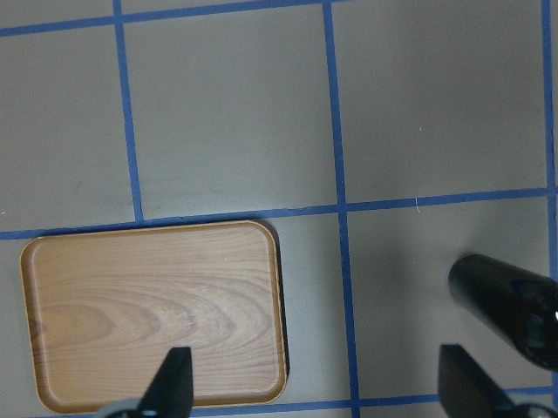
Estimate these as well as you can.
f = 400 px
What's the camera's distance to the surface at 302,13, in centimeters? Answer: Around 46.4 cm.
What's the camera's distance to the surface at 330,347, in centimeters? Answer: Around 49.1 cm.
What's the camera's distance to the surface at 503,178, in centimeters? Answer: Around 47.0 cm.
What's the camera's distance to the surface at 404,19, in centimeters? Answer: Around 46.1 cm.
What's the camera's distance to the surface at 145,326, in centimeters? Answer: Around 49.4 cm.
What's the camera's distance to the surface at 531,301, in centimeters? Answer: Around 33.2 cm.
